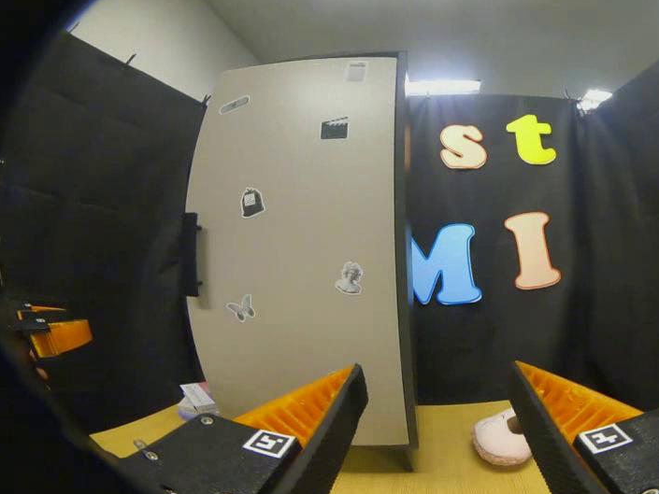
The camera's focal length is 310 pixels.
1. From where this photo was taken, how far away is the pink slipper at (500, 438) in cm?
about 36.3 centimeters
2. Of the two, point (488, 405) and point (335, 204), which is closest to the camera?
point (335, 204)
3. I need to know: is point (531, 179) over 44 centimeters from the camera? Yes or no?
yes
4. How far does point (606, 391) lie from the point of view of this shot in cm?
about 48.7 centimeters
